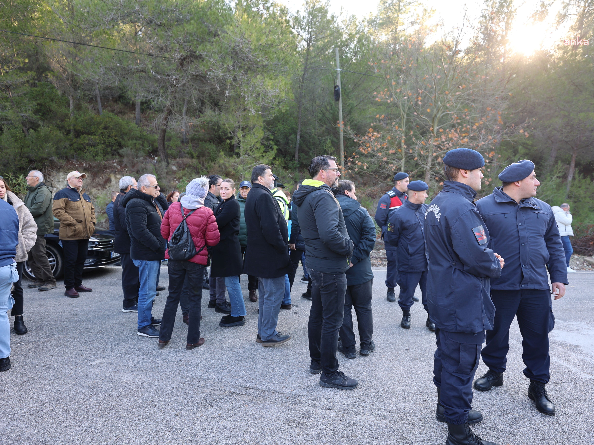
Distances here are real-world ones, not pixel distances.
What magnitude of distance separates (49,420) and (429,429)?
117 inches

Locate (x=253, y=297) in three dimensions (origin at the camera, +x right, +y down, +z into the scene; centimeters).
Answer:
(-75, 127, 626)

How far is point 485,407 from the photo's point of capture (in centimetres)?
316

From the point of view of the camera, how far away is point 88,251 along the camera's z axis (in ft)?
23.8

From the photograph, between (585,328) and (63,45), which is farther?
(63,45)

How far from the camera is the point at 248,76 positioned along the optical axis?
45.7ft

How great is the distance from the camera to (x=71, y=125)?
1581cm

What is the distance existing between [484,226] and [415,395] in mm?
1671

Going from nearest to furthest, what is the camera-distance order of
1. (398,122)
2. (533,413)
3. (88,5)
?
(533,413), (88,5), (398,122)

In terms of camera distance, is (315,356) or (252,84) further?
(252,84)

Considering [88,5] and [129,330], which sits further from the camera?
[88,5]

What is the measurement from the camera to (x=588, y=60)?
49.0ft

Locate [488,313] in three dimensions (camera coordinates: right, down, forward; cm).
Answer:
(135, 65, 264)

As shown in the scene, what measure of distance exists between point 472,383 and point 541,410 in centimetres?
58

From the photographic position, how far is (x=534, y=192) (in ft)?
10.4

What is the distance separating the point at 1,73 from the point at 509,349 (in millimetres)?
18315

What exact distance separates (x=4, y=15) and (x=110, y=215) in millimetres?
12380

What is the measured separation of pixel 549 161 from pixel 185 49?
16.3 meters

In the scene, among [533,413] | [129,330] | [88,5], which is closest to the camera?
[533,413]

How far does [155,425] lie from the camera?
2.83 meters

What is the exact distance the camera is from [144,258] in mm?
4705

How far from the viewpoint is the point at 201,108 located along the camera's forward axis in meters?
15.5

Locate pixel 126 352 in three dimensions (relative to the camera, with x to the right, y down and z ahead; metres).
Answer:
(-1.93, 1.47, 4.14)
